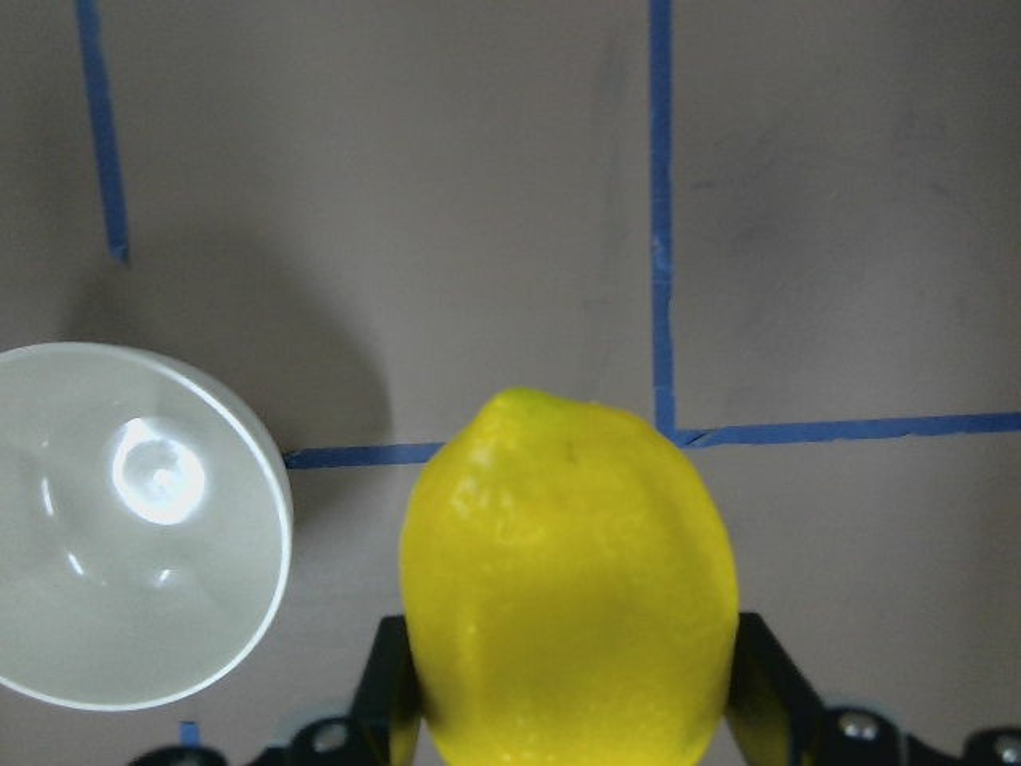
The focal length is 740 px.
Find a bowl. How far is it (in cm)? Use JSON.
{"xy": [147, 519], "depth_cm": 35.3}
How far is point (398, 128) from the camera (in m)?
0.324
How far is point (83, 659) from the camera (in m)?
0.316
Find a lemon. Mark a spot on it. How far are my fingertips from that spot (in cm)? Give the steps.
Where the fingertips would meet: at (568, 650), depth ≈ 16.0 cm
Lemon: at (568, 581), depth ≈ 13.2 cm
Forward = object depth - fingertip depth = 13.2 - 16.0 = -2.8 cm
Right of the fingertips ≈ -0.2 cm
Down from the fingertips ≈ -2.2 cm
Straight-line distance = √(forward² + right² + down²) = √((-2.8)² + (-0.2)² + (-2.2)²) = 3.6 cm
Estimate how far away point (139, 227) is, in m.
0.328
